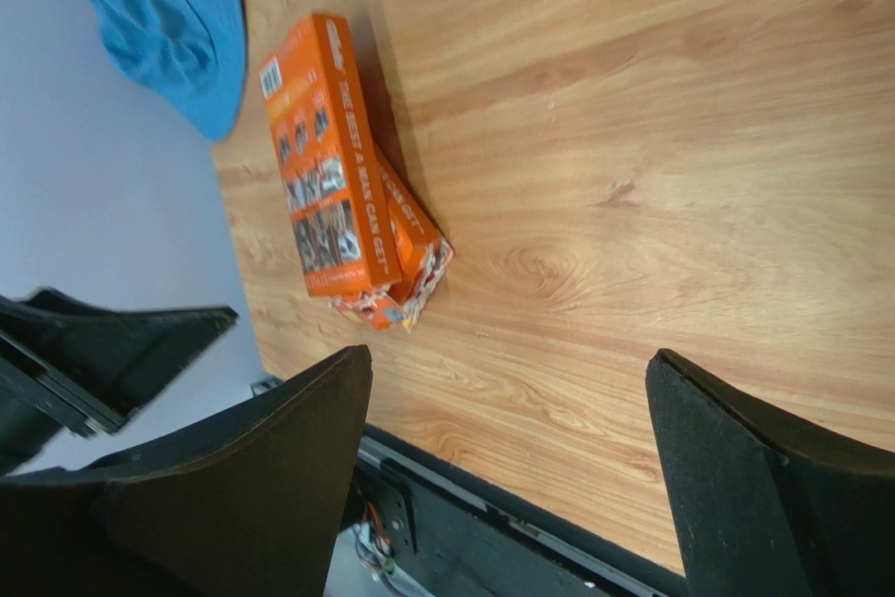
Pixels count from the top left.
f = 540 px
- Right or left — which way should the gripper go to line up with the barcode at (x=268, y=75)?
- Left
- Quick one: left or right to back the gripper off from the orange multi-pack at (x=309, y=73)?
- Right
